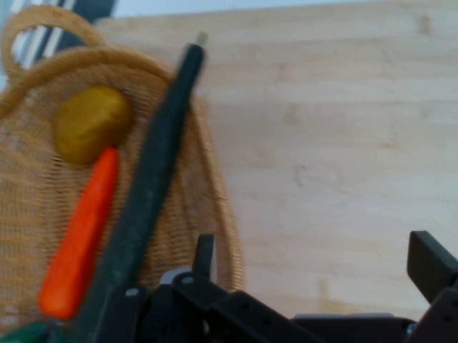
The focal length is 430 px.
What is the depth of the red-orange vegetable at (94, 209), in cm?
41.6
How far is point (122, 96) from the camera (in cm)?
44.6
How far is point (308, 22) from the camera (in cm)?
48.1
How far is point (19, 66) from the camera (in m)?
0.439
